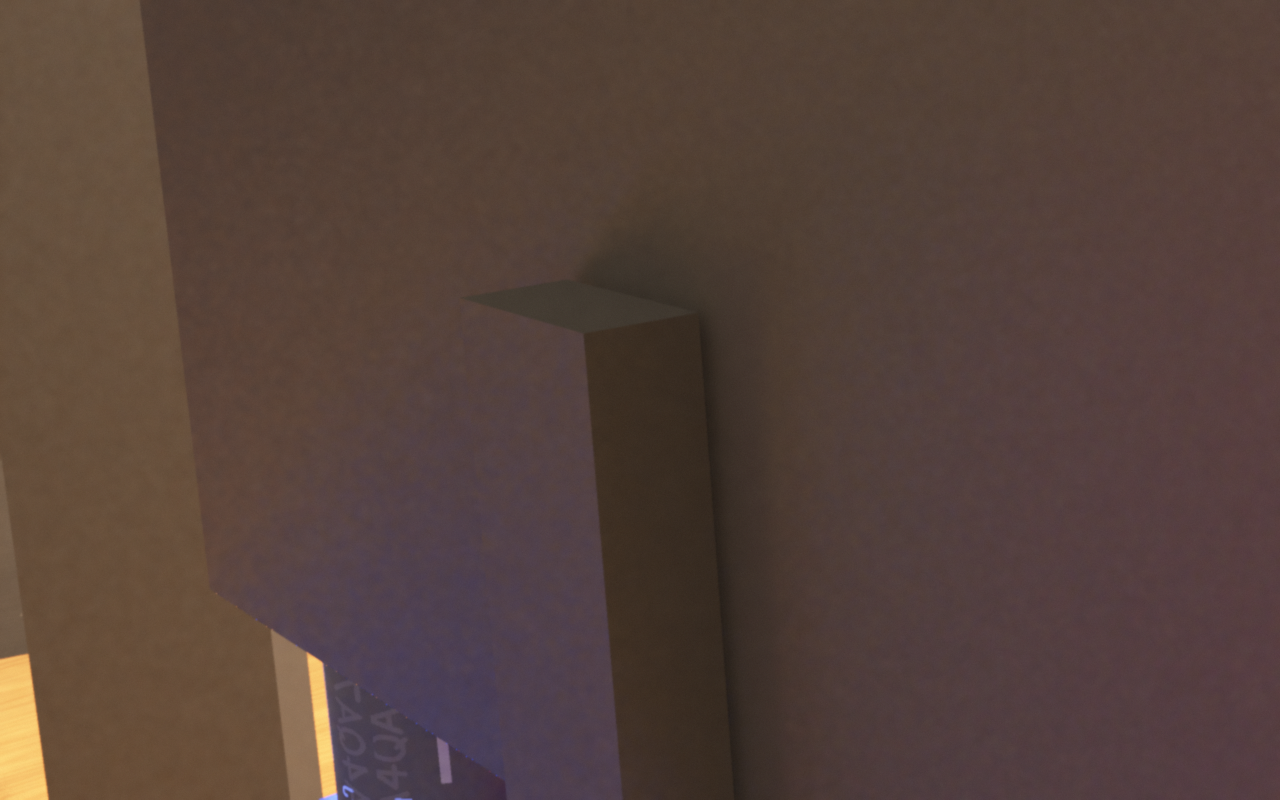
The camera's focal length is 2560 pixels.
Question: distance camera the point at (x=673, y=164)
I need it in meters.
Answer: roughly 0.492 metres

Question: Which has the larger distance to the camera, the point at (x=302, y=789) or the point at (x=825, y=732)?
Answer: the point at (x=302, y=789)

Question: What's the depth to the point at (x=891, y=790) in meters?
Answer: roughly 0.461 metres

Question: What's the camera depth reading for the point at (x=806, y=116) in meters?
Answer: roughly 0.447 metres

